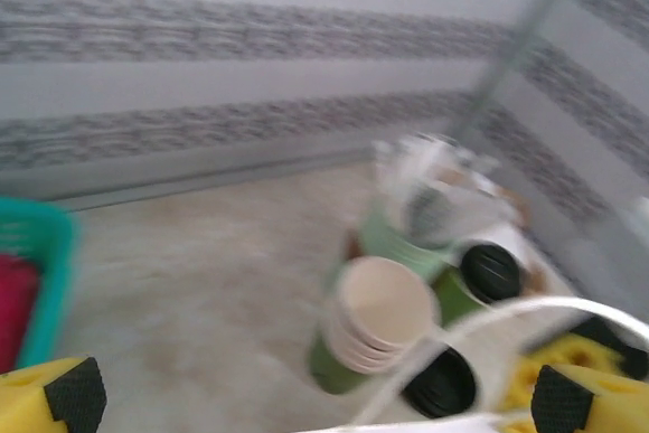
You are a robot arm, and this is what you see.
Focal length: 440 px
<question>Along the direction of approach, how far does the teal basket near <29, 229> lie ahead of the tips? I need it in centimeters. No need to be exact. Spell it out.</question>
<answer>Twenty-eight centimetres</answer>
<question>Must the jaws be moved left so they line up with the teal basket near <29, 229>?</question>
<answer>Yes</answer>
